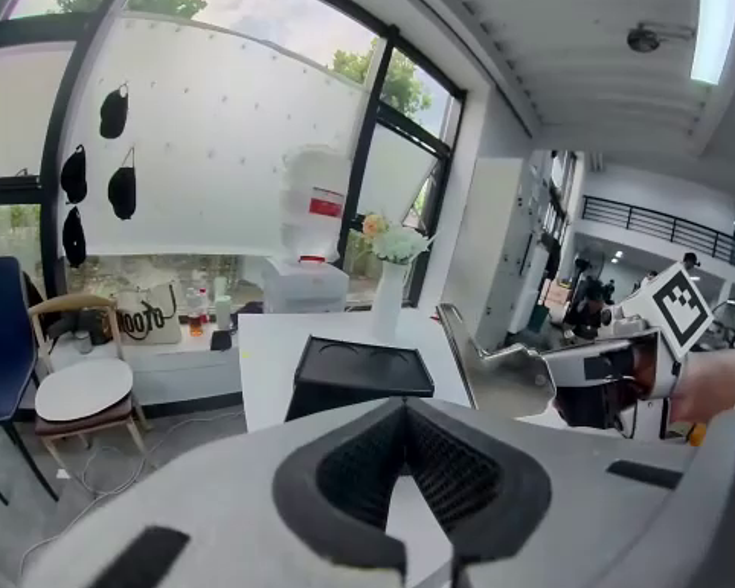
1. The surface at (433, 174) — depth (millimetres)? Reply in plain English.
The range from the camera to the surface at (433, 174) is 1934 mm.
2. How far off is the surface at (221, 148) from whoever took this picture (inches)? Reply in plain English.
The distance between the lens and the surface at (221, 148) is 39.8 in.
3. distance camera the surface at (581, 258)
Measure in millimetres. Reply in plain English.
The z-distance from the camera to the surface at (581, 258) is 2655 mm.
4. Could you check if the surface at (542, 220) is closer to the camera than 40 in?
No.
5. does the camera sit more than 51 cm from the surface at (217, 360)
Yes.
